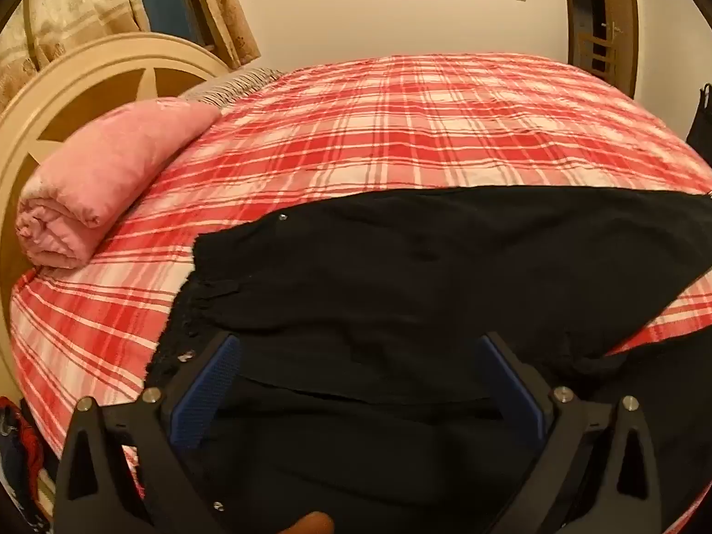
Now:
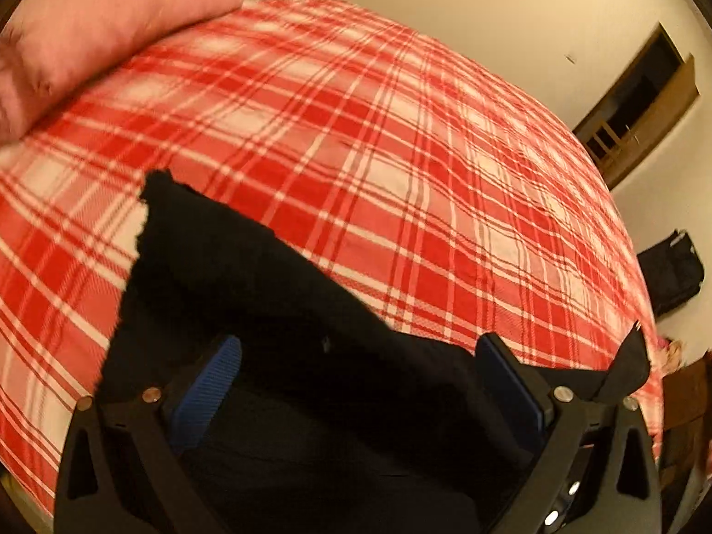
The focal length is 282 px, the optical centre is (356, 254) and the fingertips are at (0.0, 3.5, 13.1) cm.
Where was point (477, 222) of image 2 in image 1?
[449, 170]
